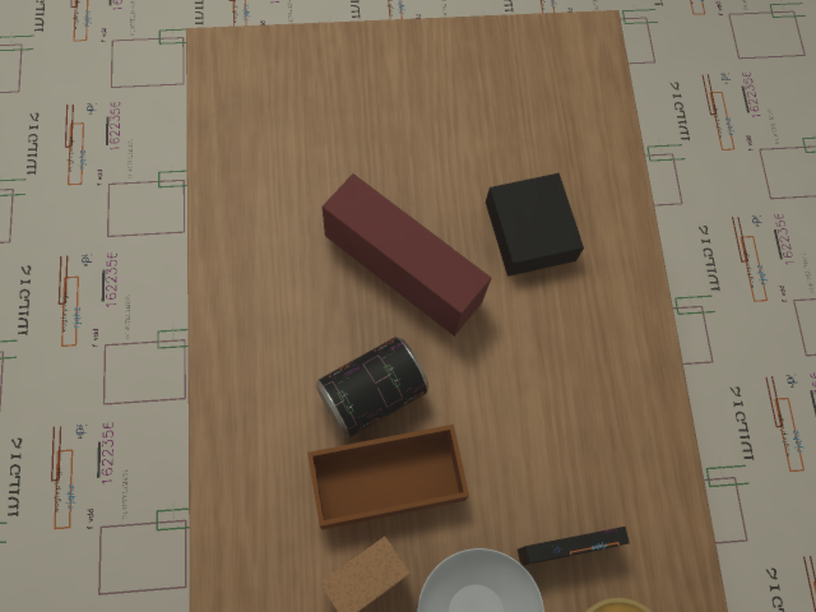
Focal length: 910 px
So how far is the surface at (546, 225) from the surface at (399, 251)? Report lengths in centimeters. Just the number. 19.2
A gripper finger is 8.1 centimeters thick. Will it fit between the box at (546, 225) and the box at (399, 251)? No
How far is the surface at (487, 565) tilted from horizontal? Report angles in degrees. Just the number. 50
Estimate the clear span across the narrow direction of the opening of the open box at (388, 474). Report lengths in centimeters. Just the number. 7.0
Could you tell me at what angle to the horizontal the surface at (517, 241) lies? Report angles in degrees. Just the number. 0
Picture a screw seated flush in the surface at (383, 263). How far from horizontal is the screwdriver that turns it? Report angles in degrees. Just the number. 0
